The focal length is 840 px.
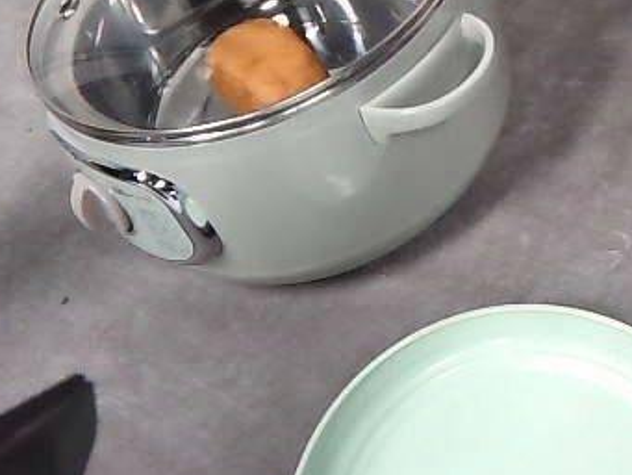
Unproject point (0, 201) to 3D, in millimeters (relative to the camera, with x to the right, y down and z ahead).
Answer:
(-220, -26, 619)

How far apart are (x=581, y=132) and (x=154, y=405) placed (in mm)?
285

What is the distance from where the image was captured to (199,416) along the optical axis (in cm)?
45.5

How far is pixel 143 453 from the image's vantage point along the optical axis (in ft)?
1.488

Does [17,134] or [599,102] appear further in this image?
[17,134]

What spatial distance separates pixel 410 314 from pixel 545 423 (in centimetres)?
9.8

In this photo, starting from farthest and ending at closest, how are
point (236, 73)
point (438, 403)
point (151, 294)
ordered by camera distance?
1. point (151, 294)
2. point (236, 73)
3. point (438, 403)

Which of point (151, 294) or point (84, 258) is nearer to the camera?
point (151, 294)

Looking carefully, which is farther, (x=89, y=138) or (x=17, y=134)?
(x=17, y=134)

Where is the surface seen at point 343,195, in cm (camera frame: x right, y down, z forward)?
(1.3, -2.0, 40.0)

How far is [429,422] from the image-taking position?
1.294ft

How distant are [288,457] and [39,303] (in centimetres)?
21.0

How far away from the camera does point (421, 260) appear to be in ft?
1.517

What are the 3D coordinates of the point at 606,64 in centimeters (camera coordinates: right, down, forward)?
(18.0, -10.7, 50.1)

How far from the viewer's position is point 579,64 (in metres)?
0.508

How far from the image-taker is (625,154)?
45.6cm

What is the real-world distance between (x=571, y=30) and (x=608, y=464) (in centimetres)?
29.2

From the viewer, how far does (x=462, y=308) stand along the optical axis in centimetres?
43.6

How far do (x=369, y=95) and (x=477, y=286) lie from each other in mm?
130

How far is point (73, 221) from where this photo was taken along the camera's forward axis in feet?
1.901

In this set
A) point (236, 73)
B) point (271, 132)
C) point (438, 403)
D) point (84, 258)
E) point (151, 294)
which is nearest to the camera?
point (271, 132)

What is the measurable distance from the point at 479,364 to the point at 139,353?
20.1cm

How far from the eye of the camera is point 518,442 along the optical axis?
1.233ft
